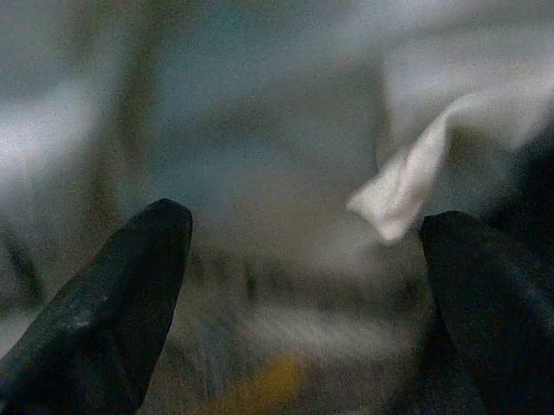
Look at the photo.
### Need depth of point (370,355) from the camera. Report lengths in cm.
Approx. 13.7 cm

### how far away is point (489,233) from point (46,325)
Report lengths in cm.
Approx. 8.5 cm

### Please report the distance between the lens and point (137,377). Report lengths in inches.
Approx. 2.6 in

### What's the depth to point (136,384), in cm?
Approx. 6.7 cm

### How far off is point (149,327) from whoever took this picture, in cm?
Approx. 7.1 cm

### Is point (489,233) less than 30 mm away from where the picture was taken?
No

